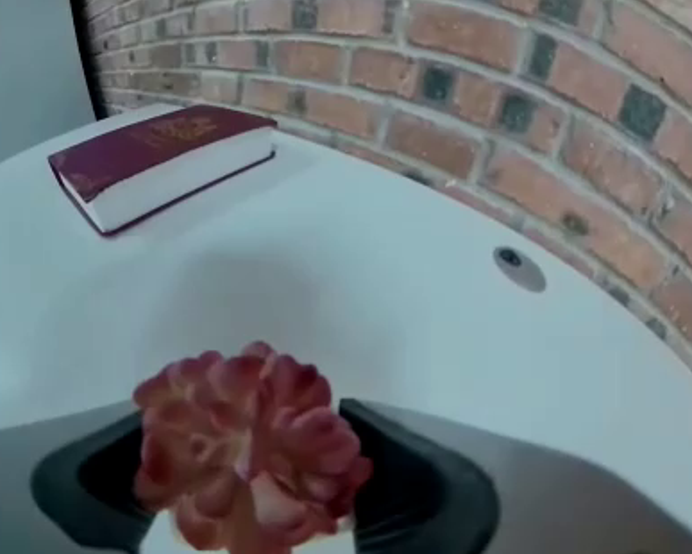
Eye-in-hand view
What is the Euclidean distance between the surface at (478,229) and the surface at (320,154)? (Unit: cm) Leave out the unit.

20.7

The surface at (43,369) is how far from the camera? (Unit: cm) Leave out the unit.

9.1

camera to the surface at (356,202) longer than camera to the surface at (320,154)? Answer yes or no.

no

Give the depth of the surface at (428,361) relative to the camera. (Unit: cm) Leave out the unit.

16.7

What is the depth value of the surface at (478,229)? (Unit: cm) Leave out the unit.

28.3

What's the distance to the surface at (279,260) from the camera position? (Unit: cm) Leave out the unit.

19.3

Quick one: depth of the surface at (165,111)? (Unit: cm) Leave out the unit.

41.4

